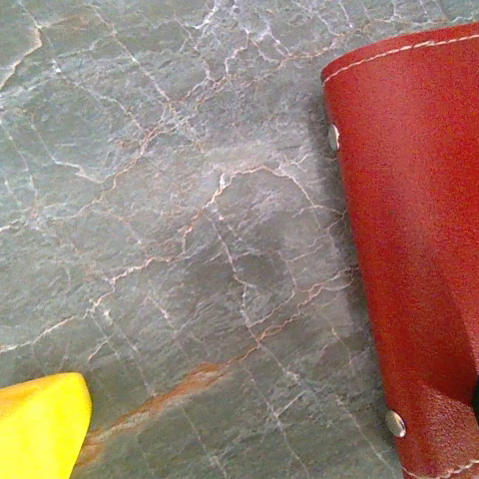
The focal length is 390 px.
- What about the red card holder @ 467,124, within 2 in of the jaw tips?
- nope
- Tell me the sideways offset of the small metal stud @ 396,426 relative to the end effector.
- 1.1 in right
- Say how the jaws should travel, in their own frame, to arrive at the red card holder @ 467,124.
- 1.7 in right, 2.2 in up and 0.9 in forward
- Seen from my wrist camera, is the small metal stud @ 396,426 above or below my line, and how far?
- 0.4 in down
